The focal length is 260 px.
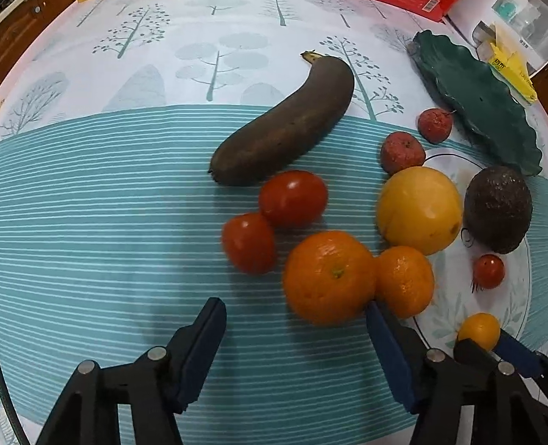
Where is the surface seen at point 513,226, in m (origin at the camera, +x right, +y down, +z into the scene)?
(0.168, 0.000, 0.126)

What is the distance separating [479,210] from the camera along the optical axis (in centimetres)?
14.2

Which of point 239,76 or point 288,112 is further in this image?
point 239,76

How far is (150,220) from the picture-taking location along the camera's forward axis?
136 mm

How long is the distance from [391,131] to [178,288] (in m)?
0.19

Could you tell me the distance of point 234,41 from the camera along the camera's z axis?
0.643 feet

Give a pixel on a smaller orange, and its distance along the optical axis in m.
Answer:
(404, 280), 0.113 m

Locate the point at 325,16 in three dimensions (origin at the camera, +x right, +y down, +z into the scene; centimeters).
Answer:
(5.6, -25.1, 23.9)

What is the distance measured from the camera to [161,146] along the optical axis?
5.96 inches

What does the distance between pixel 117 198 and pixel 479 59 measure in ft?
1.99

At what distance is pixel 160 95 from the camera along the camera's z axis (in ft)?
0.54

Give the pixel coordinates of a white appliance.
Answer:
[519, 4]

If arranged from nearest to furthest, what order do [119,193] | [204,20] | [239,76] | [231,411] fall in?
1. [231,411]
2. [119,193]
3. [239,76]
4. [204,20]

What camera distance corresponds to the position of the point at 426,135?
18.4 centimetres

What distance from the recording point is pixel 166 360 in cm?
6.5

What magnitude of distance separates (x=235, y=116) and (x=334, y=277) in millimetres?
124

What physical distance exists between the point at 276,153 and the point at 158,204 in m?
0.07

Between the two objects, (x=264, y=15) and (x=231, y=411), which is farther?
(x=264, y=15)

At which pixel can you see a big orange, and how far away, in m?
[329, 277], 0.105 m

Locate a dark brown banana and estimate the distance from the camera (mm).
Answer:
(286, 123), 133 mm

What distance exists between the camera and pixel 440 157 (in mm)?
187
